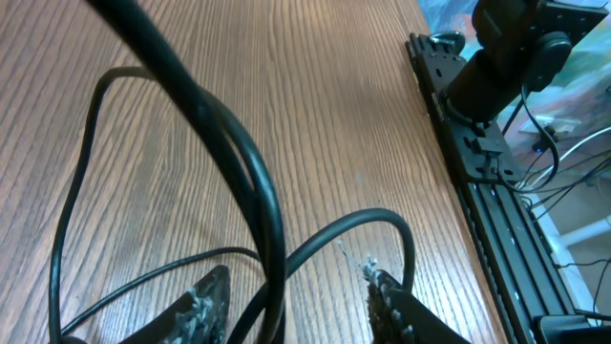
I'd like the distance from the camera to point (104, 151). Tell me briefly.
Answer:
268 mm from the camera.
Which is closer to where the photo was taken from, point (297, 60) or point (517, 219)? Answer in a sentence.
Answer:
Point (517, 219) is nearer the lens.
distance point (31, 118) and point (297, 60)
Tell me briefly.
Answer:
About 275 mm apart.
